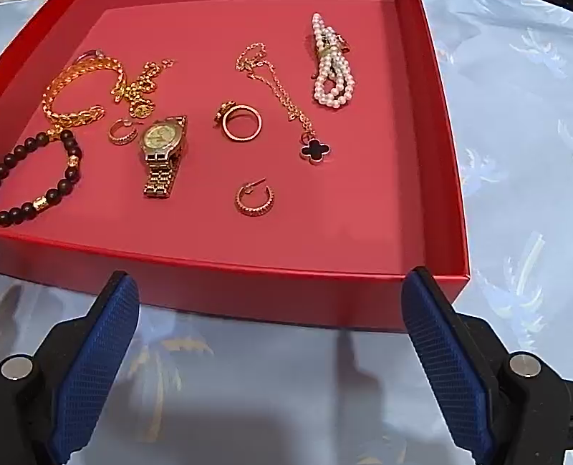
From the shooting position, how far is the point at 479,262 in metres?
0.190

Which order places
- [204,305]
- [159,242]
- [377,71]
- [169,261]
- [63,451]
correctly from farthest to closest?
[377,71], [159,242], [204,305], [169,261], [63,451]

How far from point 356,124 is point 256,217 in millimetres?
73

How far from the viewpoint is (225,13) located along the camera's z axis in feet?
0.941

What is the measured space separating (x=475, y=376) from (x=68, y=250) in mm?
128

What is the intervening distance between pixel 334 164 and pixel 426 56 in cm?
7.0

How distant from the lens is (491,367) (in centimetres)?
7.8

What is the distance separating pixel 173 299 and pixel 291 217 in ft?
0.214

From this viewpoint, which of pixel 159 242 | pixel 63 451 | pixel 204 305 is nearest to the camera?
pixel 63 451

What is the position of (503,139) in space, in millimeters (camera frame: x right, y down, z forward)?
(124, -49, 227)

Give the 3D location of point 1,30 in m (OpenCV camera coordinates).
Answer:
(-0.272, -0.182, 0.323)

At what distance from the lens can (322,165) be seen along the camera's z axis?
213mm

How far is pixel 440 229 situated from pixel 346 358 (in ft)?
0.201

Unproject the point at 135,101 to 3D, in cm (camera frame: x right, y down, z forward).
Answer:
(-8.9, -7.5, 24.3)

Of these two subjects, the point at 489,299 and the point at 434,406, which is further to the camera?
the point at 489,299

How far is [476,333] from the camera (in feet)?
0.289

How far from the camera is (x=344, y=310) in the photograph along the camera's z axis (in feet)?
0.504

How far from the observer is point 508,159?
0.219 m

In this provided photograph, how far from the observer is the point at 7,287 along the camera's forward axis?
0.183 meters

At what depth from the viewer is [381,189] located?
0.666ft

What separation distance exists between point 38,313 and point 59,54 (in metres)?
0.189

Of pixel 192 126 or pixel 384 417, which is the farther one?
pixel 192 126

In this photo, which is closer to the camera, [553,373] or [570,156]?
[553,373]
